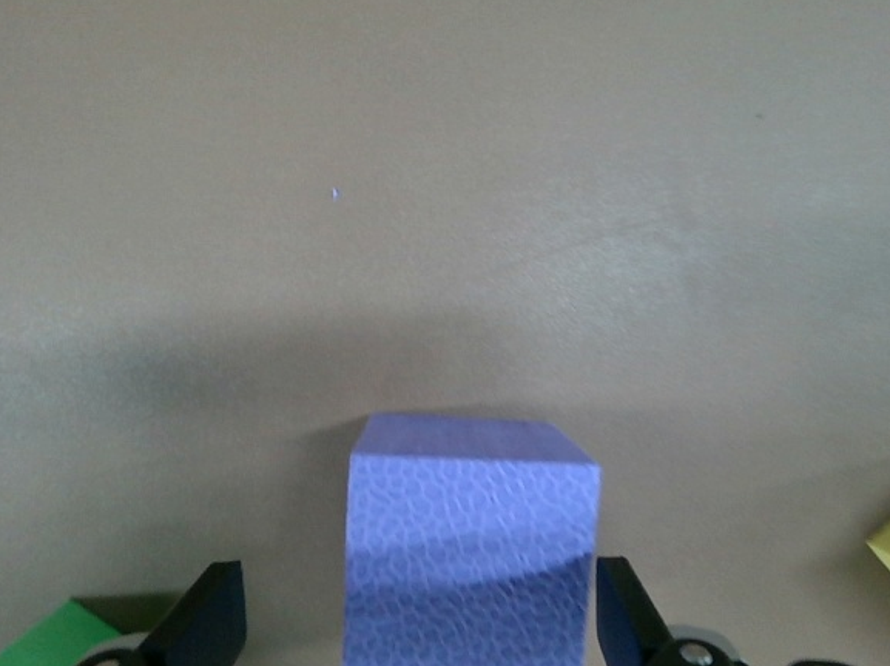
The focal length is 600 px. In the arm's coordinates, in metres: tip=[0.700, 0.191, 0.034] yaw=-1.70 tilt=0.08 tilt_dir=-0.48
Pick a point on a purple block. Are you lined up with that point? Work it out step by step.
Purple block: at (472, 512)
Going straight down, the gripper lands at: (420, 569)
Offset right in the picture: about 0.014 m
Offset up in the picture: about 0.022 m
Picture right, in the arm's axes = (cos(yaw), sin(yaw)) = (cos(-1.70), sin(-1.70)) = (-0.129, -0.992)
Picture up, in the arm's axes = (-sin(yaw), cos(yaw)) = (0.992, -0.129)
Move = offset right * picture right + offset up * picture up = 0.014 * (-0.129, -0.992) + 0.022 * (0.992, -0.129) = (0.020, -0.017) m
New position = tip + move = (0.700, 0.191) + (0.020, -0.017) = (0.720, 0.174) m
Length of the move = sqrt(0.020^2 + (-0.017)^2) = 0.026 m
Lined up (within 0.02 m)? 0.026 >= 0.02, so no
